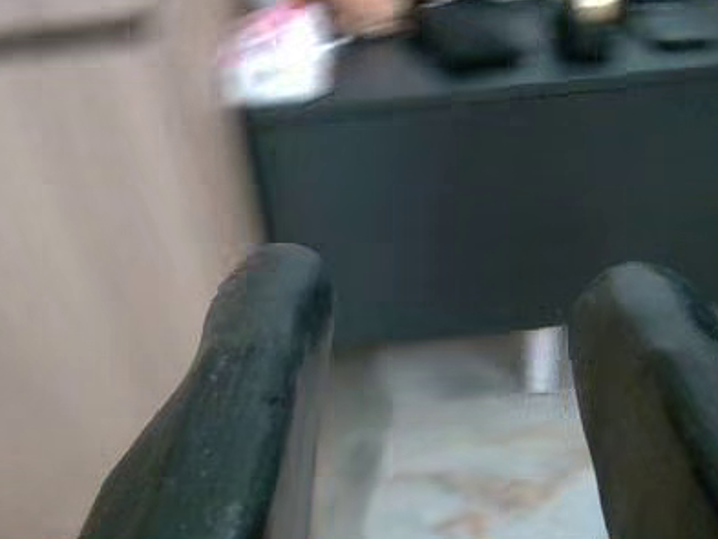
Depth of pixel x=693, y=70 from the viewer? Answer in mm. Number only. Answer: 792
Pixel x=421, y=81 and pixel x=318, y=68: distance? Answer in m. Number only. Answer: 0.116
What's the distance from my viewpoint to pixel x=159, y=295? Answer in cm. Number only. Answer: 67.5
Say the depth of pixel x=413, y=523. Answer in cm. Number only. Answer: 99.4
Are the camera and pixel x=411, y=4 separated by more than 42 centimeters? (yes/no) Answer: yes
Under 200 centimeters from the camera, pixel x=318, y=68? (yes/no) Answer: yes
